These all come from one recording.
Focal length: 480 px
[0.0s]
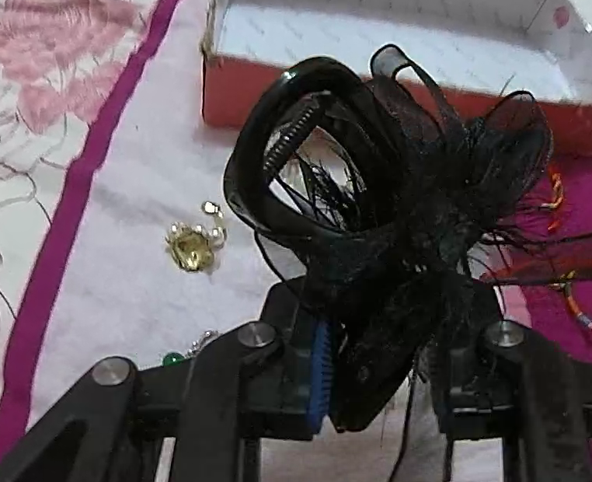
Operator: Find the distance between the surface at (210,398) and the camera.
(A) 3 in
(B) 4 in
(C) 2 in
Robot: (A) 3 in
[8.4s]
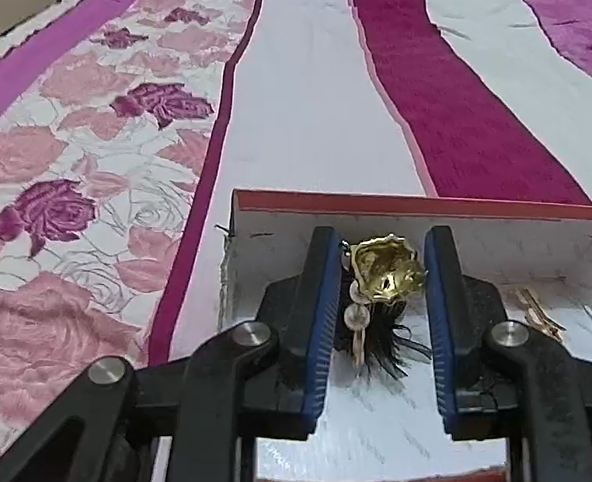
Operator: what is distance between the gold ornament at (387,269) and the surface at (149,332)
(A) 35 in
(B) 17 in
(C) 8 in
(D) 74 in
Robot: (C) 8 in
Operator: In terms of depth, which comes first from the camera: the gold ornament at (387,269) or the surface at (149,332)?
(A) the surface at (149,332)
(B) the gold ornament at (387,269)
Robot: (B) the gold ornament at (387,269)
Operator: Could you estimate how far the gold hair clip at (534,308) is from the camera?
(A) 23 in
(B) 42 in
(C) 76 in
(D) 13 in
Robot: (D) 13 in
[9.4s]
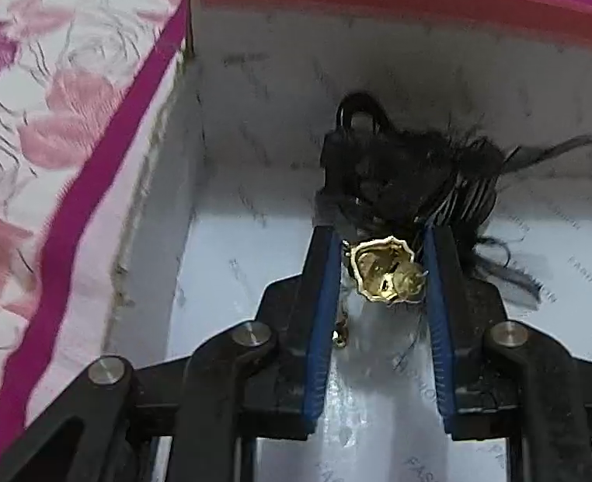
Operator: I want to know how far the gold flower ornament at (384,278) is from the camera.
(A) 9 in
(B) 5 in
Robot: (B) 5 in
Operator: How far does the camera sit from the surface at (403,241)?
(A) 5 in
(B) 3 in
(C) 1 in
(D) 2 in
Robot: (A) 5 in
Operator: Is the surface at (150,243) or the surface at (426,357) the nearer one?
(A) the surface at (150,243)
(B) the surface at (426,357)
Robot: (A) the surface at (150,243)
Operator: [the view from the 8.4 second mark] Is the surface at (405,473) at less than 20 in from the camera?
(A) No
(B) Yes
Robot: (B) Yes
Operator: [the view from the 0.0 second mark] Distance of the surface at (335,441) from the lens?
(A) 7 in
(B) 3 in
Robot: (A) 7 in
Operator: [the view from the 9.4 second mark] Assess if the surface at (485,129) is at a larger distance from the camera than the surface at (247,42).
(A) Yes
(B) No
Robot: (A) Yes
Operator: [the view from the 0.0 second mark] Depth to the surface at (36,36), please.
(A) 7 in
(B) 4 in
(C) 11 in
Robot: (C) 11 in
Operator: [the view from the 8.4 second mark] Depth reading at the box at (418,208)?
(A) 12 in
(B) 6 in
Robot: (A) 12 in
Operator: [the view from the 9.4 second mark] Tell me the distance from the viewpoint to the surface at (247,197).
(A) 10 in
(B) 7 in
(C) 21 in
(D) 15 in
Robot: (B) 7 in
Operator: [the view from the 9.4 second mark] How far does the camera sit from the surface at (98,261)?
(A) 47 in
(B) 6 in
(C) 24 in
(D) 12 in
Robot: (B) 6 in
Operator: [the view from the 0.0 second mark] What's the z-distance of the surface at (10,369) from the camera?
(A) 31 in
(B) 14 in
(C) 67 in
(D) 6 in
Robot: (D) 6 in
